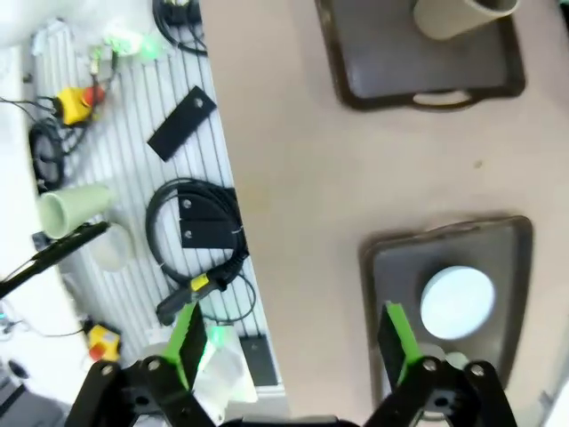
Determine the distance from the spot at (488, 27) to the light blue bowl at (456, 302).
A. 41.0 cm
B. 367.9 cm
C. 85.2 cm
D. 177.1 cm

A.

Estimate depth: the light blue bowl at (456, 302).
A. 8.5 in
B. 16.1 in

B.

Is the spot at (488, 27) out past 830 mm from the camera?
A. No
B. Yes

A.

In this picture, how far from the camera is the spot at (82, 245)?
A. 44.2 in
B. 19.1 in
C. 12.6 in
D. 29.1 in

B.

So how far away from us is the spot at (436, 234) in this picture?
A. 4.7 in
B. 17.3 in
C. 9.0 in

B.

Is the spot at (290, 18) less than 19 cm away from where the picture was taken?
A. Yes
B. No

B.

